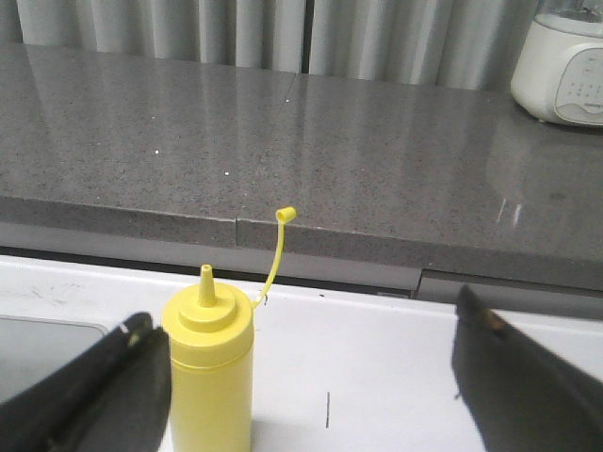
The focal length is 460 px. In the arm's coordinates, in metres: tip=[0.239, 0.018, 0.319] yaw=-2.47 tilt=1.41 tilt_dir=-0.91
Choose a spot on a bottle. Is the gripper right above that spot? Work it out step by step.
Bottle: pixel (208, 317)
Where the gripper would land: below the picture
Error right in the picture ≈ -0.057 m
Error up in the picture ≈ 0.134 m
Picture right, in the arm's axes = (cos(yaw), sin(yaw)) = (cos(-2.47), sin(-2.47)) = (-0.783, -0.622)
Picture up, in the arm's axes = (-sin(yaw), cos(yaw)) = (0.622, -0.783)
Move = error right * picture right + error up * picture up = -0.057 * (-0.783, -0.622) + 0.134 * (0.622, -0.783) = (0.128, -0.069) m
Target = tip + move = (0.239, 0.018) + (0.128, -0.069) = (0.367, -0.051) m
Distance to move = sqrt(0.128^2 + (-0.069)^2) = 0.145 m
Lined up (within 0.02 m)? 0.145 >= 0.02, so no
